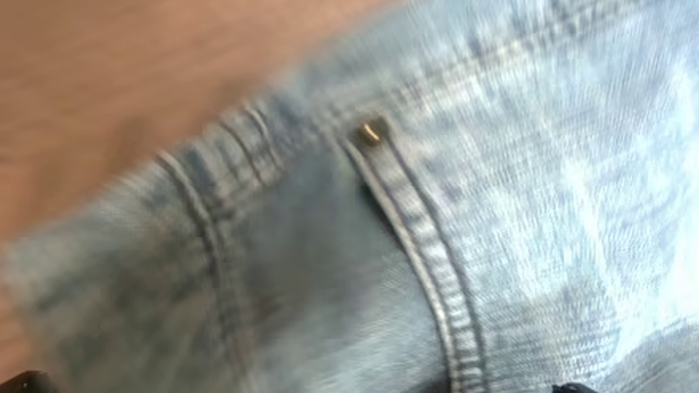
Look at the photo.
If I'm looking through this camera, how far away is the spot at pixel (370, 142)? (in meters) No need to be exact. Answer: 0.16 m
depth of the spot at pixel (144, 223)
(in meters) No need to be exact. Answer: 0.16 m
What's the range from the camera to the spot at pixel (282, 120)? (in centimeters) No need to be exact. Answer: 16 cm
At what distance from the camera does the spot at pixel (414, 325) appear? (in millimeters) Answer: 161 mm
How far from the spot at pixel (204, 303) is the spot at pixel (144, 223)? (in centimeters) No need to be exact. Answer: 3 cm
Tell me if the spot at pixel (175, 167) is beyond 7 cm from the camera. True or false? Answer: True
